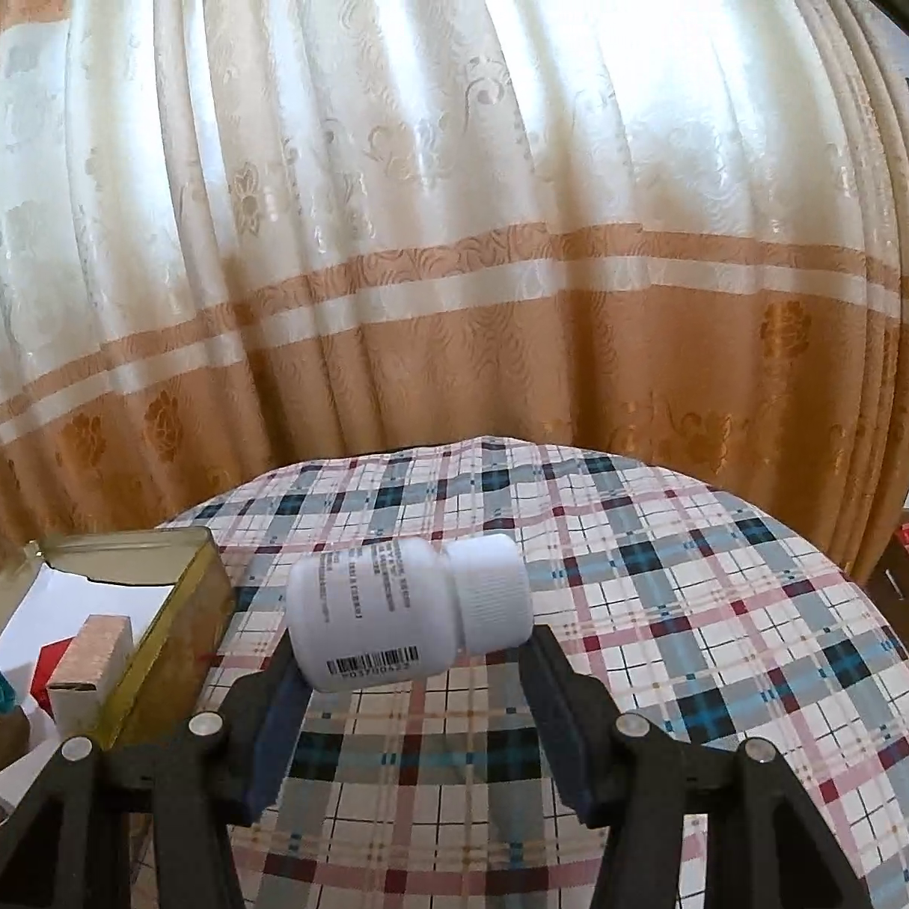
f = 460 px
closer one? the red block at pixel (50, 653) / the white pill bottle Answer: the white pill bottle
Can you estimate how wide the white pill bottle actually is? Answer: approx. 3.3 centimeters
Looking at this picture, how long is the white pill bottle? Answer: approx. 5.5 centimeters
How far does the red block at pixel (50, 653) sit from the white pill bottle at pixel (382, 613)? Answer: approx. 22.4 centimeters
